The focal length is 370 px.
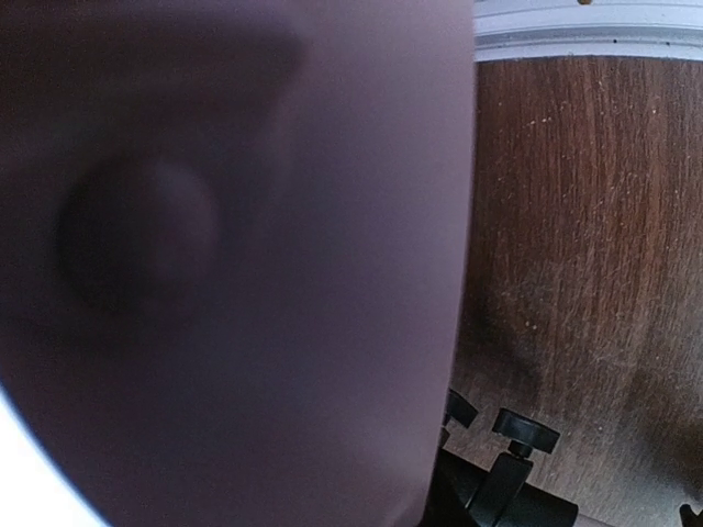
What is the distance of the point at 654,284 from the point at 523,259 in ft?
0.191

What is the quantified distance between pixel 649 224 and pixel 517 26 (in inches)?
3.73

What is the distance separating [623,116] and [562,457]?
16.1 cm

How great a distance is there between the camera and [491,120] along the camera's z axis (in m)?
0.144

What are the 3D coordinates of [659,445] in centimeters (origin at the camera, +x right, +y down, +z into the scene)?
(13.6, 8.3, 11.4)

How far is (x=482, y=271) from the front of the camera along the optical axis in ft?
0.548

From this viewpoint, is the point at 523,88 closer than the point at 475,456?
Yes

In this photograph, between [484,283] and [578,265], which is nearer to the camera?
[578,265]

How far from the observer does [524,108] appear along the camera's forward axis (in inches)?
5.21

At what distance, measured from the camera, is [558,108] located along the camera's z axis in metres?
0.122

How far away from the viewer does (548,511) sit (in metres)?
0.114

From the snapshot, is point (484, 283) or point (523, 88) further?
point (484, 283)

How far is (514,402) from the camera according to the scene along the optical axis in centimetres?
16.9

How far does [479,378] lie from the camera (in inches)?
7.18

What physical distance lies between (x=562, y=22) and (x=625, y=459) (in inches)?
7.66

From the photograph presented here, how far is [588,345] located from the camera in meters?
0.136

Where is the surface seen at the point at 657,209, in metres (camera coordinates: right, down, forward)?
(0.109, -0.019, 0.104)
